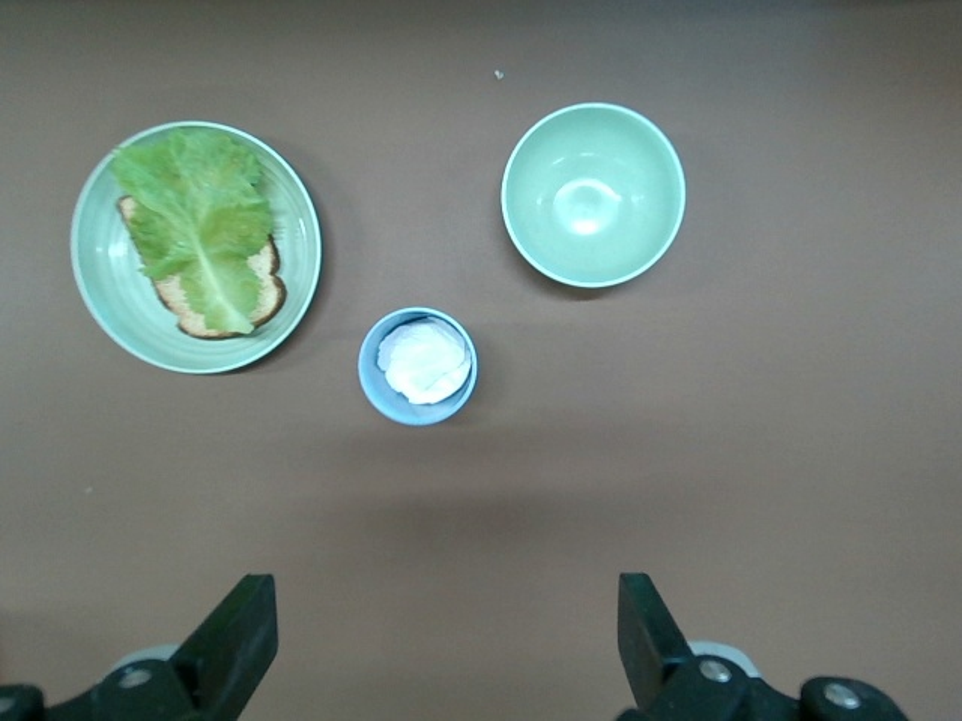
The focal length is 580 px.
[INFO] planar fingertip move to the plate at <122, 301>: left by 28.8 cm and up by 8.9 cm
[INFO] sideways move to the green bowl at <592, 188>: right by 9.6 cm
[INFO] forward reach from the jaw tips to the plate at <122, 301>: 31.7 cm
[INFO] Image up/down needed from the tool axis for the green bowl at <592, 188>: up
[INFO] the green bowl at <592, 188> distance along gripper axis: 32.2 cm
